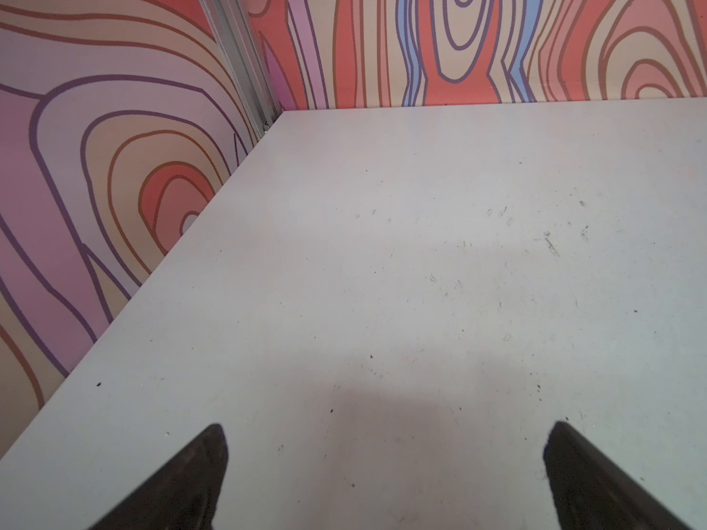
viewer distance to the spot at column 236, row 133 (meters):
0.455
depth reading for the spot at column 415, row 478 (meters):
0.149
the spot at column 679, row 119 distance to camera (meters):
0.276
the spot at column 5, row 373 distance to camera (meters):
0.257
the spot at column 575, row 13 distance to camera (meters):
0.311
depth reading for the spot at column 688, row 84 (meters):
0.316
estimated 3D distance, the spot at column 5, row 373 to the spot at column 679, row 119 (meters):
0.596
